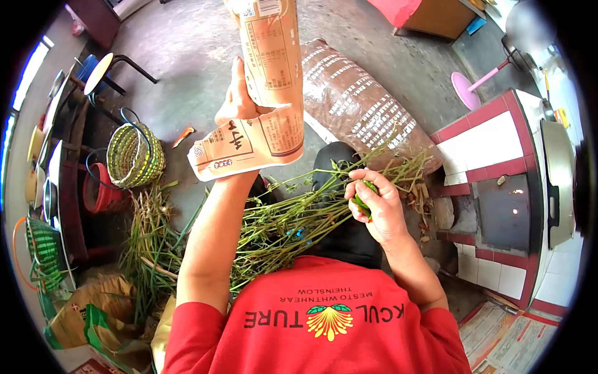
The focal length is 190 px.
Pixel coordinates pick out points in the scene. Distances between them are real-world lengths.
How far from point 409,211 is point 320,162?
2.273 feet

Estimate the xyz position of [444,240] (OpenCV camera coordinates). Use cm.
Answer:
(80.1, 28.1, 78.4)

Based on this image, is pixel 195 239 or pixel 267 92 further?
pixel 195 239

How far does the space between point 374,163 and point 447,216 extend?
1.879 feet

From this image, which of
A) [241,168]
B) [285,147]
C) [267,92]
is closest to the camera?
[267,92]

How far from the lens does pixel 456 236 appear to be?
27.26 inches

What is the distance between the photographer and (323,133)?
0.736m

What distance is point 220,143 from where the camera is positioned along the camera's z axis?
21.8 cm

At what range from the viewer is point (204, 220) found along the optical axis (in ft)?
0.783

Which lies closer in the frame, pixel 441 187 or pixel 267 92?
pixel 267 92

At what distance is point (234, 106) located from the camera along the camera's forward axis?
0.646 ft

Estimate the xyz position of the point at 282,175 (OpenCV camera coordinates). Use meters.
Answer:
(-0.067, -0.061, 0.867)

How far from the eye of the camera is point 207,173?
0.755 feet

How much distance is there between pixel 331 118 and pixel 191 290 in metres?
0.661

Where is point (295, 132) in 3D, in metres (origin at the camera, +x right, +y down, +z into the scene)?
(-0.002, -0.062, 0.207)

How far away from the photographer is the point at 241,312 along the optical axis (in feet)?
0.673

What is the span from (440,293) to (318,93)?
0.703 meters

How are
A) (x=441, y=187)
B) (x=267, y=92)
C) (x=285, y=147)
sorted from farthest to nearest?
(x=441, y=187), (x=285, y=147), (x=267, y=92)

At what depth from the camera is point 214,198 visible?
9.67 inches

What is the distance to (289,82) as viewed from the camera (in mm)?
151

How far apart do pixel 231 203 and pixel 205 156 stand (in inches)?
2.78

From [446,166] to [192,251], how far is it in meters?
0.965
